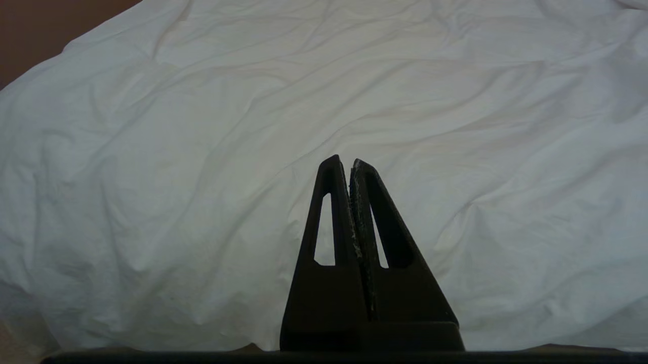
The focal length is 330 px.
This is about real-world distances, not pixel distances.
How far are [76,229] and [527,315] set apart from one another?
0.558m

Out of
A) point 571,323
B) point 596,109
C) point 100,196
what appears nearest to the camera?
point 571,323

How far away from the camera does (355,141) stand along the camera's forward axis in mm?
443

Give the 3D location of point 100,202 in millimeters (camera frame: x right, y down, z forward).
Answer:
(-287, 26, 416)

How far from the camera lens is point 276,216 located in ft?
1.274

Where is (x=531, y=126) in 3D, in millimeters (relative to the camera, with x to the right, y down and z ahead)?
(294, -80, 458)

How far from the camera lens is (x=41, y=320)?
0.471 meters

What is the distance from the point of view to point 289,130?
0.454m

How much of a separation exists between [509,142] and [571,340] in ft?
0.797

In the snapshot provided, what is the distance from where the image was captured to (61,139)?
1.479 feet

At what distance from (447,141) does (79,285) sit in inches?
20.91

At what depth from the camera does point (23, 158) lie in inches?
17.74

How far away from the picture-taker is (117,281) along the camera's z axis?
1.378 ft

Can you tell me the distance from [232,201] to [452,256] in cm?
26.7

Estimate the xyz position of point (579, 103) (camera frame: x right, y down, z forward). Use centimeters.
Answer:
(39.0, -12.0, 49.0)

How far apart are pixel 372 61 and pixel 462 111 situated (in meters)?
0.198

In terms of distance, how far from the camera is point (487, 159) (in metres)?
0.410

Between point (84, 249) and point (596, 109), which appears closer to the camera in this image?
point (84, 249)

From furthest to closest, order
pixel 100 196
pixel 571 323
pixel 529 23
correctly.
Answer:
1. pixel 529 23
2. pixel 100 196
3. pixel 571 323

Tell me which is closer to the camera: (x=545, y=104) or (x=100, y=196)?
(x=100, y=196)

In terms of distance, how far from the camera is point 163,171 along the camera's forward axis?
1.391ft

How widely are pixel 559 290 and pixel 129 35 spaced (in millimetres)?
873

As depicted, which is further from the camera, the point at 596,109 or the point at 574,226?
the point at 596,109
